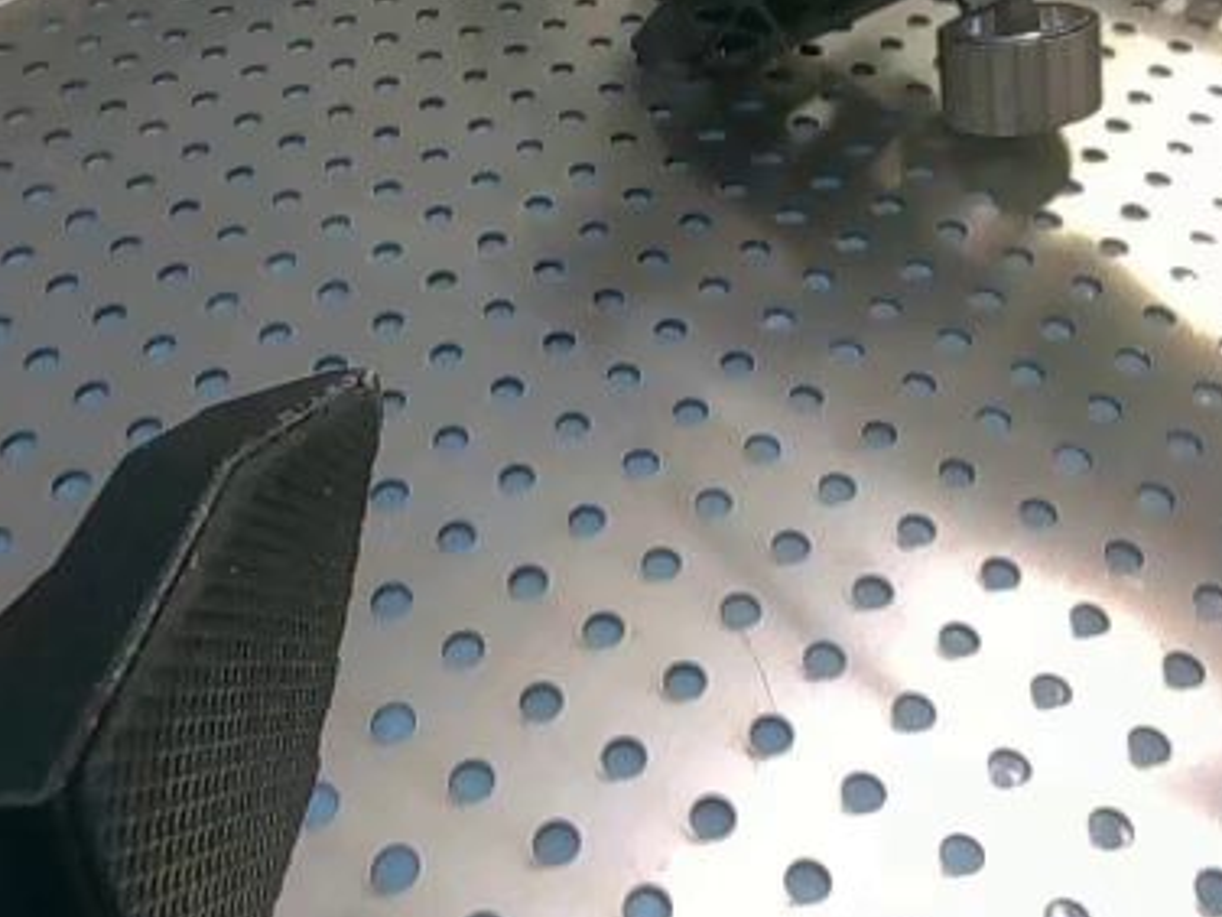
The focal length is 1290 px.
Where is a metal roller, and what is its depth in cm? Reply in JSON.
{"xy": [1015, 56], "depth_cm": 27.4}
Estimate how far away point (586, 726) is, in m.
0.185
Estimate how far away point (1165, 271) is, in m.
0.258
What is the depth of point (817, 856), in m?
0.170
